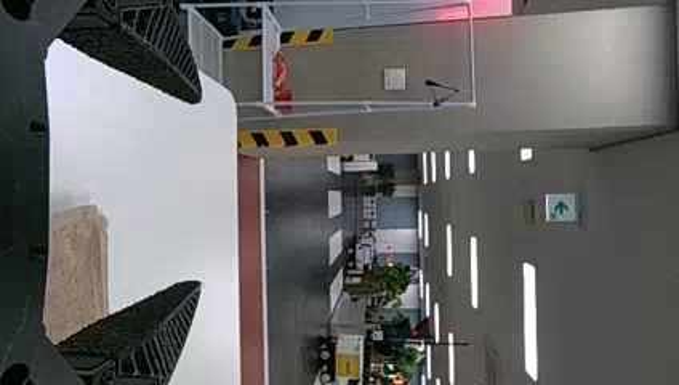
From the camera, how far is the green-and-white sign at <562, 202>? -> about 2.84 m
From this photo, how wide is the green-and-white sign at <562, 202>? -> about 0.24 m
